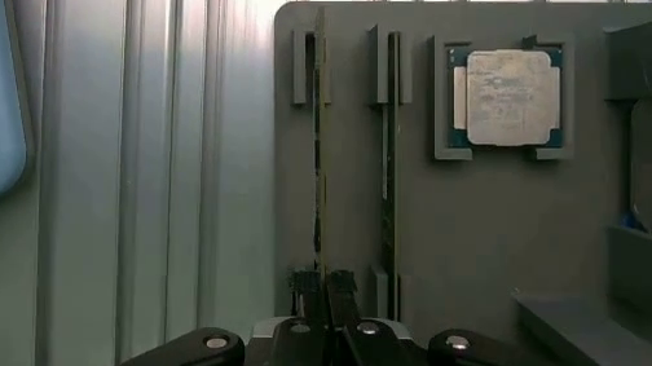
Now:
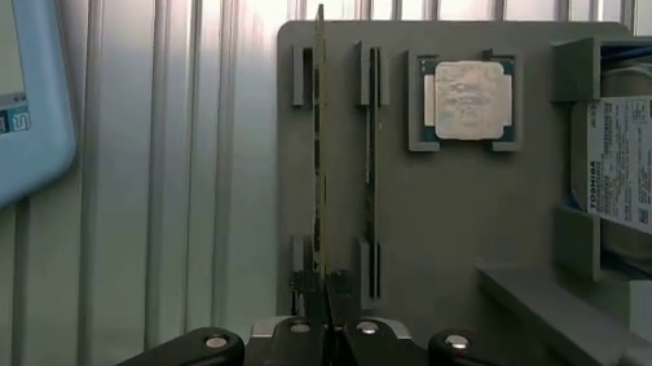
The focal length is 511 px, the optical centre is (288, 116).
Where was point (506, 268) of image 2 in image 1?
[551, 300]
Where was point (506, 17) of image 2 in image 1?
out of view
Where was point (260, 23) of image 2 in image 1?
[254, 6]
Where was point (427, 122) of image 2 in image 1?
[457, 124]
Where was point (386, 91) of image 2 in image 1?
[407, 86]
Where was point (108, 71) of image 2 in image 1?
[70, 63]
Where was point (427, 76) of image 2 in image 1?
[457, 69]
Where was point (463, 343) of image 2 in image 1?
on the gripper
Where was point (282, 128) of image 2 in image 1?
[280, 132]
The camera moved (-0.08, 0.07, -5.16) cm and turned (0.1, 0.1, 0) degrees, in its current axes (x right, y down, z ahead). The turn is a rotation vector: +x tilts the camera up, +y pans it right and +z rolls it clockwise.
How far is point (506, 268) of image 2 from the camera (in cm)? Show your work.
In image 1: (551, 300)
Lens distortion: small
Without the rotation = (551, 300) rotated by (-0.1, -0.1, 0) degrees = (550, 301)
Parallax in x = 550 - 506 = 44 px
Pixels from centre = 550 - 288 = 262 px
Depth = (focal length * move right - pixels from centre * move ahead) / parallax = (511 * (-0.08) - 262 * (-5.16)) / 44 = (-40.88 - (-1351.92)) / 44 = 1311.04 / 44 = 29.8 cm
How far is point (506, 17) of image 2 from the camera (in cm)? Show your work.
In image 1: out of view, so can't triangulate
Estimated depth ≈ 30.2 cm
